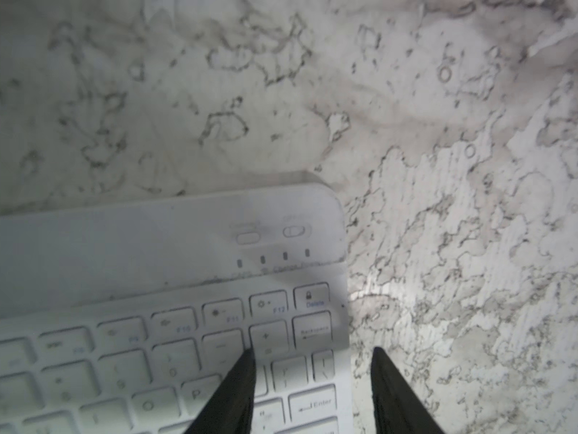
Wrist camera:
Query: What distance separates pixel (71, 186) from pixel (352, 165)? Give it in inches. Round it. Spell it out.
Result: three inches
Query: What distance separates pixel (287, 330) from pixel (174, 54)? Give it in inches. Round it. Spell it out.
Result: four inches
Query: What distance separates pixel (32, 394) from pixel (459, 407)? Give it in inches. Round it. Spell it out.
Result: seven inches
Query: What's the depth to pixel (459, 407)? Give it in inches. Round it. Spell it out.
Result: five inches
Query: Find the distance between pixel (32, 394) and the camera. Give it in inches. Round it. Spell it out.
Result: three inches
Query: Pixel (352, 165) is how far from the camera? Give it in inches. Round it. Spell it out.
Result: three inches
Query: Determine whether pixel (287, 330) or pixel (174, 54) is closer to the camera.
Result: pixel (174, 54)
